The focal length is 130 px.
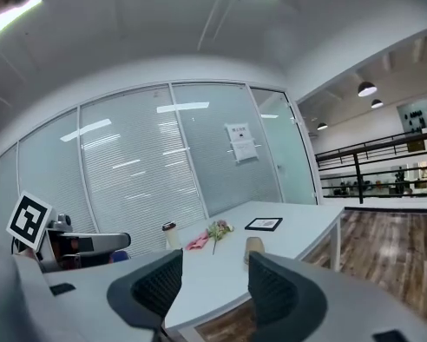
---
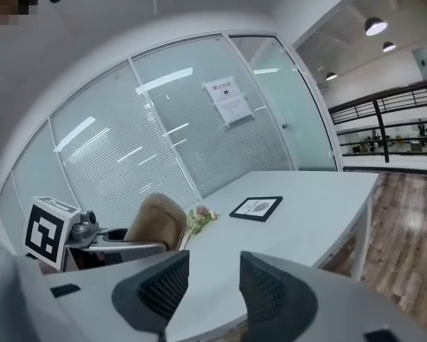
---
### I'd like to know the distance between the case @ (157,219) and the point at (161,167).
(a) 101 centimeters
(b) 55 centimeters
(a)

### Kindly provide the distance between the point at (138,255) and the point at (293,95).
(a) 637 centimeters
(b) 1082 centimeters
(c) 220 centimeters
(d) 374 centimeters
(c)

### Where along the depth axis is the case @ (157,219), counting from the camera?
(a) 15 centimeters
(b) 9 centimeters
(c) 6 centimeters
(a)

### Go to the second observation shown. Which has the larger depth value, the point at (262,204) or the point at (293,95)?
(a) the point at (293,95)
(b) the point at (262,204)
(a)

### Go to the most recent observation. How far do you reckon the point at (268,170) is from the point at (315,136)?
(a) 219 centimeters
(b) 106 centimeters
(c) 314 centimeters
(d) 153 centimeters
(b)

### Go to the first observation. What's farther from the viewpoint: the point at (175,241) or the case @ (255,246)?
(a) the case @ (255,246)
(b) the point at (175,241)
(b)

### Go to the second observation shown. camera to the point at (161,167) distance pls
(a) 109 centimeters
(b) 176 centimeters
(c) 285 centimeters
(a)

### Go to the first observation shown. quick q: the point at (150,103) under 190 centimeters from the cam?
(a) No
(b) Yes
(b)

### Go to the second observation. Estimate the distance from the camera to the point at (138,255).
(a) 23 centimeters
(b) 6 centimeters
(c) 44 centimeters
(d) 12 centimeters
(d)

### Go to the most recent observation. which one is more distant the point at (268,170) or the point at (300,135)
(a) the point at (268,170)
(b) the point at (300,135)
(b)

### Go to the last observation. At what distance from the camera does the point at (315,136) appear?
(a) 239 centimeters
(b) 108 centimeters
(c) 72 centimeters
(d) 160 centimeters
(d)

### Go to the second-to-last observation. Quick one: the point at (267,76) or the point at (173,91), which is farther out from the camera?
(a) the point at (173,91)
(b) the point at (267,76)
(b)

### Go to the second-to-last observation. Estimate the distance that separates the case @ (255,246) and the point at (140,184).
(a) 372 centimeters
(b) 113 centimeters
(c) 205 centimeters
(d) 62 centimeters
(b)

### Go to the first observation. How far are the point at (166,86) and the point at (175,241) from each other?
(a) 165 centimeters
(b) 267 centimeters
(a)

